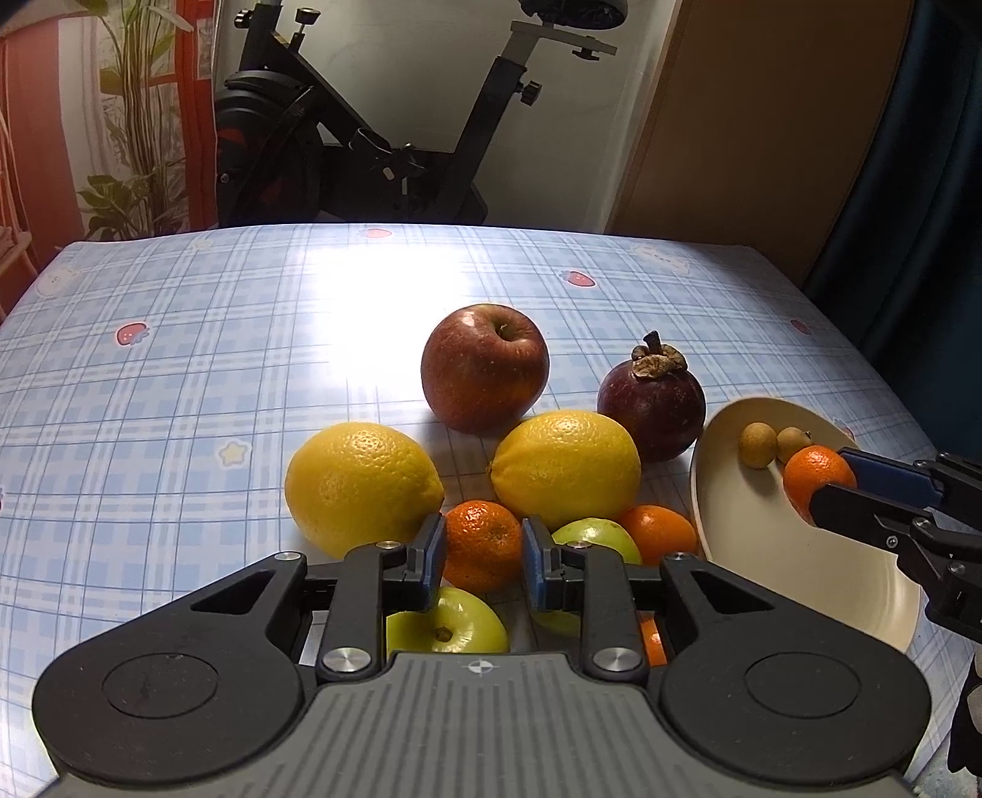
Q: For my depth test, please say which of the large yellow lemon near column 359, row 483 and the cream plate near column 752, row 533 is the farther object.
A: The cream plate
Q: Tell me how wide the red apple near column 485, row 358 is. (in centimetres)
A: 6.0 centimetres
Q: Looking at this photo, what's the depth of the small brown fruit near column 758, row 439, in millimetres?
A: 238 millimetres
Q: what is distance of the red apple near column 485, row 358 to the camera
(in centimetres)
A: 19.8 centimetres
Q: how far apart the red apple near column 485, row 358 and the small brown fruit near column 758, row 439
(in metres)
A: 0.171 metres
